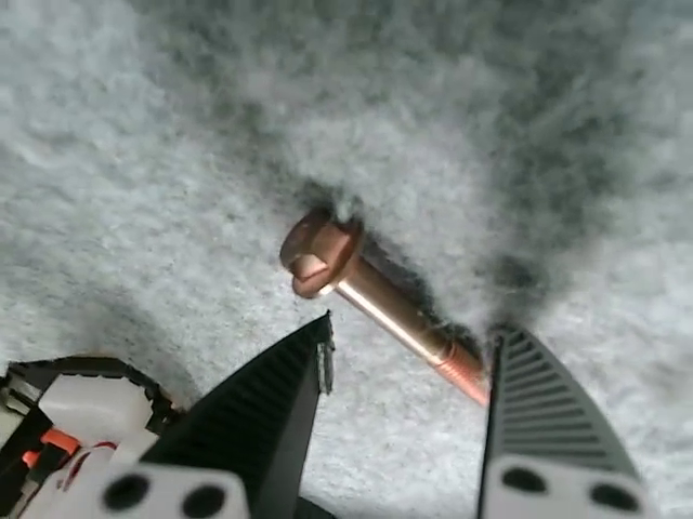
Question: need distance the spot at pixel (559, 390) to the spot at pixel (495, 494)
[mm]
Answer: It comes to 34 millimetres.

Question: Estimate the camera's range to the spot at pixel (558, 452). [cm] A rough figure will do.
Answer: 8 centimetres from the camera.

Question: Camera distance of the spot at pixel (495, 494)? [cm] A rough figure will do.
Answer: I'd say 7 centimetres.

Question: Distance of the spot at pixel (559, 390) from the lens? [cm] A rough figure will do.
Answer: The depth is 10 centimetres.

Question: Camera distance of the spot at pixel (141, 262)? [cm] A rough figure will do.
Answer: Around 17 centimetres.

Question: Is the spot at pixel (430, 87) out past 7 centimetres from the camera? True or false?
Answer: True

